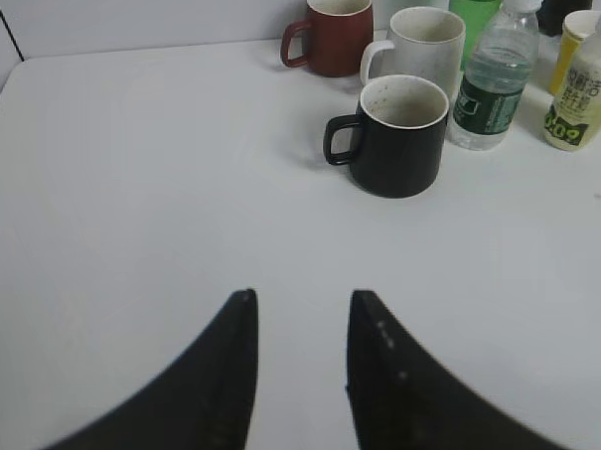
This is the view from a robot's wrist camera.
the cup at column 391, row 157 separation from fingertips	34.2 cm
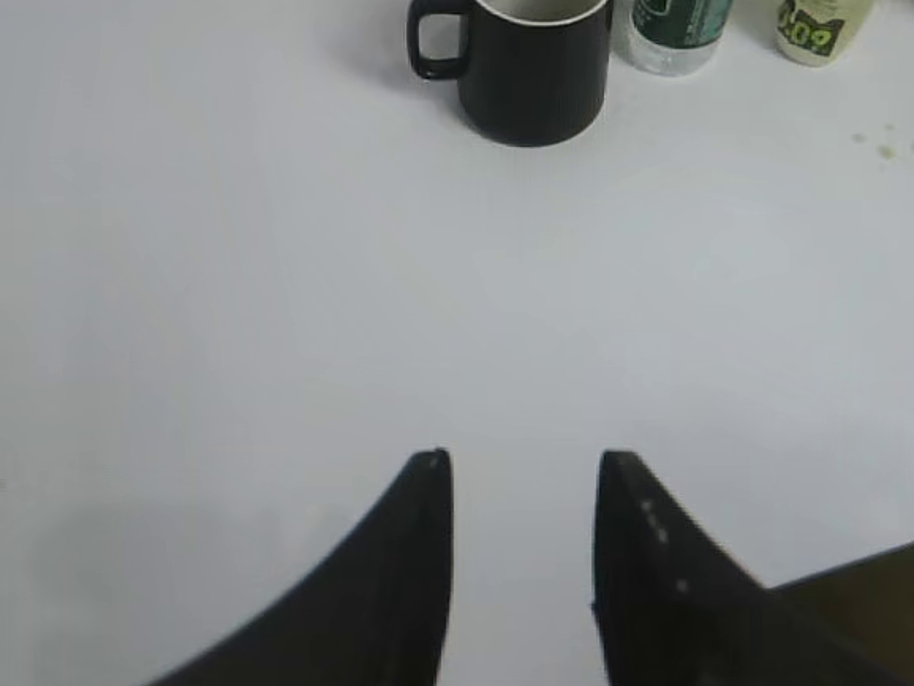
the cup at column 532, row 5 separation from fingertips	39.1 cm
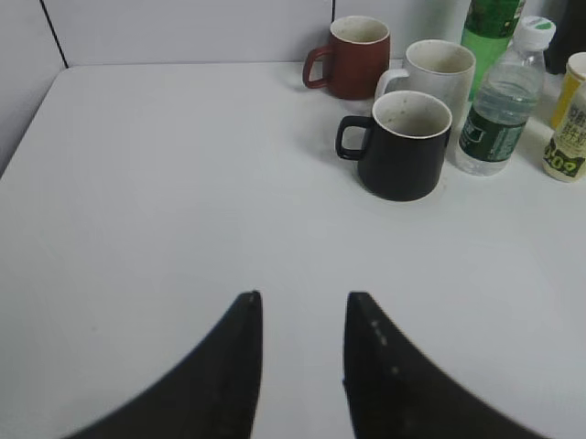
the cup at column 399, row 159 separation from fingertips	34.9 cm
